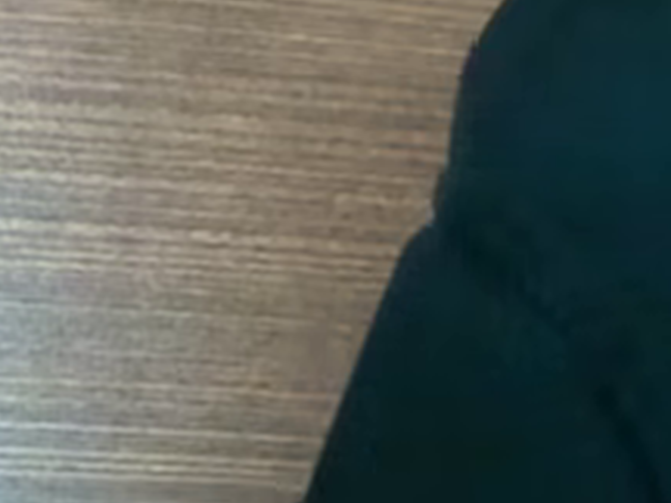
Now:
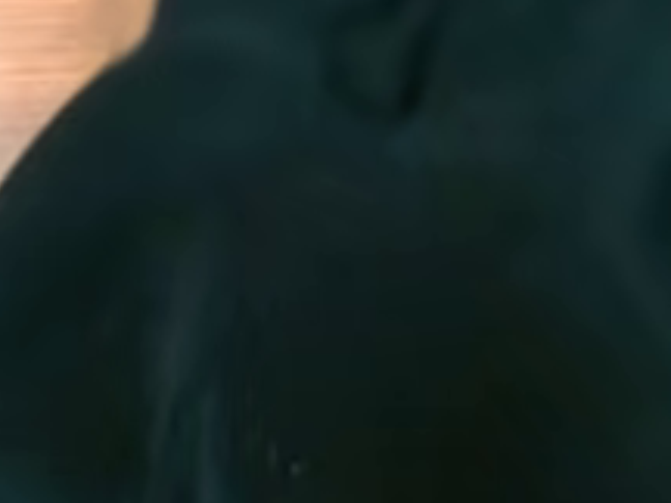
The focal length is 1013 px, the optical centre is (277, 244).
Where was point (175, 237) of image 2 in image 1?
out of view
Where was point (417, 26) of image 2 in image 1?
out of view
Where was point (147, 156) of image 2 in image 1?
out of view
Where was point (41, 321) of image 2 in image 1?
out of view
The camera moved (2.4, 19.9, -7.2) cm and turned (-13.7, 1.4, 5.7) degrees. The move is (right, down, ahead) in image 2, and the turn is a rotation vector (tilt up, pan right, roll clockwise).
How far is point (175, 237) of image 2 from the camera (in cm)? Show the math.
In image 1: out of view, so can't triangulate
Estimated depth ~ 26.8 cm
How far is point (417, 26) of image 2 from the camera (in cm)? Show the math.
In image 1: out of view, so can't triangulate
Estimated depth ~ 28.0 cm
